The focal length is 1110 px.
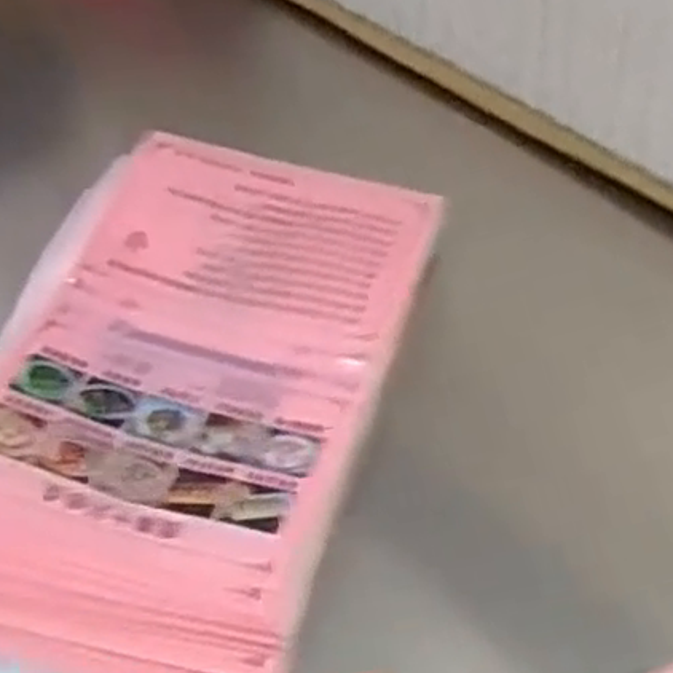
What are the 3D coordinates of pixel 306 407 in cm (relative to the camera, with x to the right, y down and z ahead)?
(-0.9, 2.3, 36.5)

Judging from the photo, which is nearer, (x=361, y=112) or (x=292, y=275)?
(x=292, y=275)

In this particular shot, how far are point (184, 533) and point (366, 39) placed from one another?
0.794 ft

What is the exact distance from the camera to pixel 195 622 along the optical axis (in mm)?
323

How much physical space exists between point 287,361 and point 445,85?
0.157 metres

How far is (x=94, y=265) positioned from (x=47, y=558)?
0.361ft

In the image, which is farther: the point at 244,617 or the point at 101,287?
the point at 101,287

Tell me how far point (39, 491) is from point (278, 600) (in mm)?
84

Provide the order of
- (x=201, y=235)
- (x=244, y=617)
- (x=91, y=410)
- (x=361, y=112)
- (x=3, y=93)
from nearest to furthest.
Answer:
1. (x=244, y=617)
2. (x=91, y=410)
3. (x=201, y=235)
4. (x=361, y=112)
5. (x=3, y=93)

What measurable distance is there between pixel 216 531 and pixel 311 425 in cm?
4.7

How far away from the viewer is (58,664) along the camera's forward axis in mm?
329

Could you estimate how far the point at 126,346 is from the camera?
385 mm

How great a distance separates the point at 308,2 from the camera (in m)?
0.492

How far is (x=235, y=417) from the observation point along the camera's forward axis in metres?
0.367

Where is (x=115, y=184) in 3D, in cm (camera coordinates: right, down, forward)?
(-8.3, -5.7, 41.8)

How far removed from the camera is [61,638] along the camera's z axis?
12.98 inches

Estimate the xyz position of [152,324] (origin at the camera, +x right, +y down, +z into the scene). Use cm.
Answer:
(-6.4, -0.5, 39.1)

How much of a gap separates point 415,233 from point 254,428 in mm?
96

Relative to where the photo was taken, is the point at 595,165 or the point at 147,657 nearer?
the point at 147,657

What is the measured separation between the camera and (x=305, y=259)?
403mm

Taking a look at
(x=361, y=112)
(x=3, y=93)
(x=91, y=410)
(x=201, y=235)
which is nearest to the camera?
(x=91, y=410)

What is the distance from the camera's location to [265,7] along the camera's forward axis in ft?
1.709

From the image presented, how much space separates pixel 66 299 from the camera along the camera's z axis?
15.53 inches
